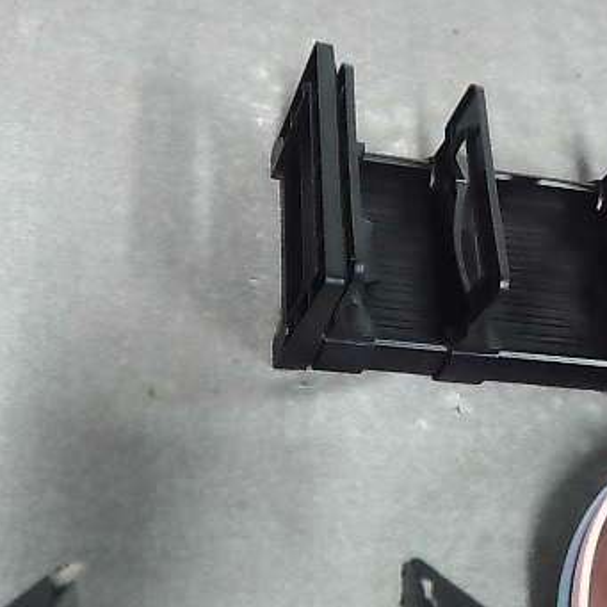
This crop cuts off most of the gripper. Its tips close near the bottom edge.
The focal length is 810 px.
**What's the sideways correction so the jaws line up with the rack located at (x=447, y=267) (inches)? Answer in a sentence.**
The off-center distance of the rack located at (x=447, y=267) from the gripper centerline is 3.9 in right.

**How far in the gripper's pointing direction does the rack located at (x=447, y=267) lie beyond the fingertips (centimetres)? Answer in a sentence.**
Counting only the direction the gripper points, the rack located at (x=447, y=267) is ahead of the jaw tips by 28.4 cm.

